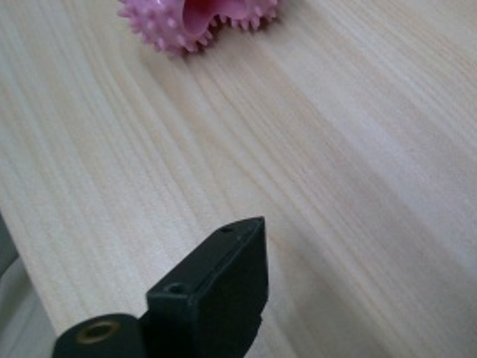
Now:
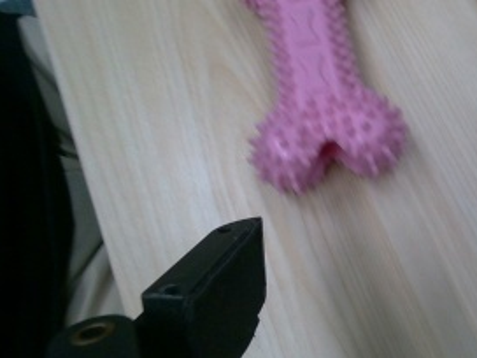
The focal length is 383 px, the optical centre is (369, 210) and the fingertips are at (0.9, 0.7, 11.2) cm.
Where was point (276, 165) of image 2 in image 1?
[151, 19]
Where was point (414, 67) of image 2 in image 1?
out of view
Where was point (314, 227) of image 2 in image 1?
[211, 87]
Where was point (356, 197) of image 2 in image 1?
[251, 52]
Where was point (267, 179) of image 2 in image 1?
[146, 39]
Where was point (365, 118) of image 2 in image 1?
out of view
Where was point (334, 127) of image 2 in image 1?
out of view
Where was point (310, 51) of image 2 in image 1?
out of view
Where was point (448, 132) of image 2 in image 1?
out of view
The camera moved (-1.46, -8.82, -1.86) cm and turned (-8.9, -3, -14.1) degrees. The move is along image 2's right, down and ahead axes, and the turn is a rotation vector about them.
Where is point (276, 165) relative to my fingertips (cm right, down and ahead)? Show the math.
Match in image 1: (151, 19)
Lens distortion: small
Corrected for the turn = (151, 19) rotated by (8.9, 3, 14.1) degrees = (219, -106)
Parallax in y = -106 − 165 = -271 px
Pixels from centre = -106 − 210 = -316 px
Depth = (focal length × move down − pixels from centre × move ahead) / parallax = (383 × (-8.82) − (-316) × (-1.86)) / (-271) = (-3378.06 − 587.76) / (-271) = -3965.82 / (-271) = 14.6 cm
Right of the camera = (x − centre x) × depth / focal length = (276 − 369) × 14.6 / 383 = -3.5 cm
Down from the camera = (y − centre y) × depth / focal length = (165 − 210) × 14.6 / 383 = -1.7 cm
Offset = (right, down, depth) − fingertips = (-3.5, -1.7, 14.6) − (0.9, 0.7, 11.2) = (-4.4, -2.4, 3.4) cm
Between the fingers? no
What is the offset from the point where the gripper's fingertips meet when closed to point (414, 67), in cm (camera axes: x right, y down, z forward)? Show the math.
Match in image 1: out of view, so can't triangulate
Depth ≈ 17.2 cm
Right of the camera = (x − centre x) × depth / focal length = (414 − 369) × 17.2 / 383 = 2.0 cm
Down from the camera = (y − centre y) × depth / focal length = (67 − 210) × 17.2 / 383 = -6.4 cm
Offset = (right, down, depth) − fingertips = (2.0, -6.4, 17.2) − (0.9, 0.7, 11.2) = (1.1, -7.1, 6.0) cm
Between the fingers? no
